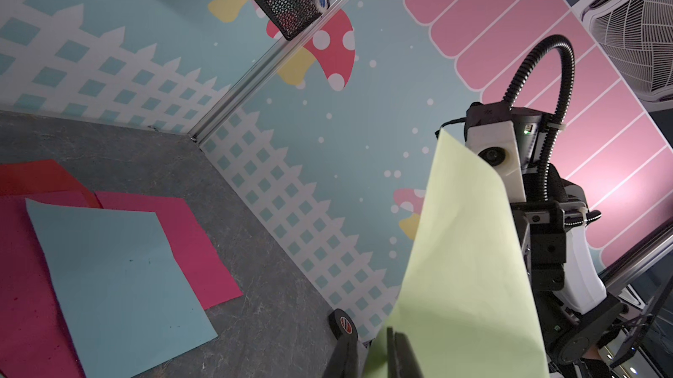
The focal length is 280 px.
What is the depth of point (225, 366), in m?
0.38
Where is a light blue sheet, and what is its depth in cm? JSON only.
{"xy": [135, 316], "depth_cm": 32.4}
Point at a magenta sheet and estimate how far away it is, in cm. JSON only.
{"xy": [213, 285], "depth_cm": 45.2}
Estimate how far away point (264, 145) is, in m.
0.79
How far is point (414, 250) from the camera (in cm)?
11.4
